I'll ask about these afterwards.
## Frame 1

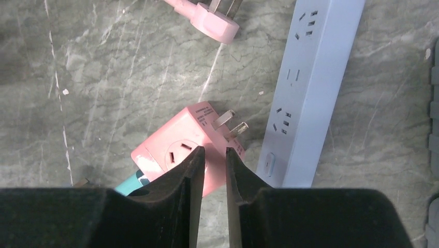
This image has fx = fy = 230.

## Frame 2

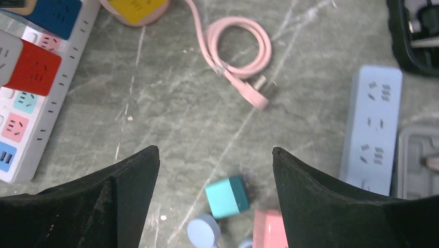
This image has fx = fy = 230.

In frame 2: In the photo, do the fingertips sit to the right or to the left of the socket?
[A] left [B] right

B

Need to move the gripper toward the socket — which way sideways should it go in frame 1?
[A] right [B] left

A

